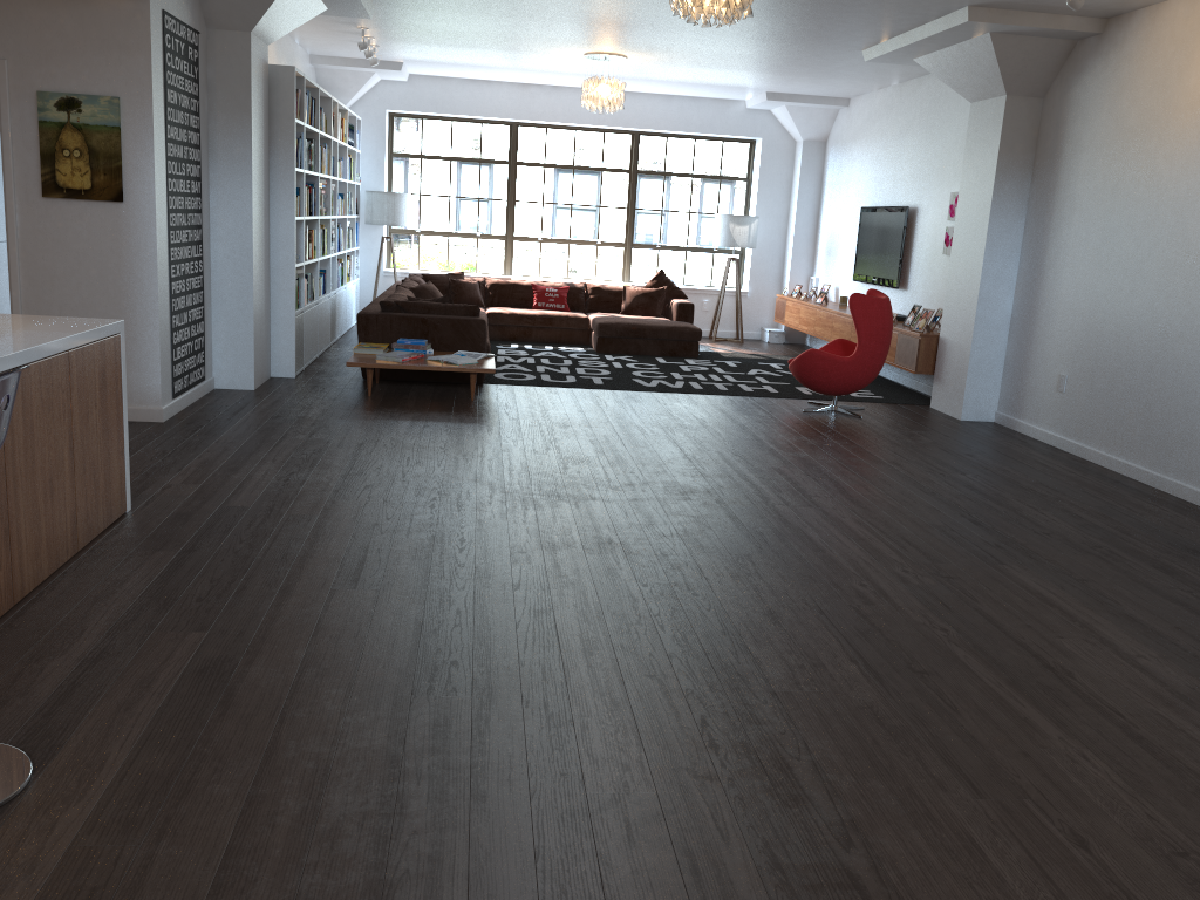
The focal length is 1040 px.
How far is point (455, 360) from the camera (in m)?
8.04
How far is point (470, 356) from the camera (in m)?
8.39
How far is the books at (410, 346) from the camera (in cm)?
841.3
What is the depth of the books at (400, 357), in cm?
802.0
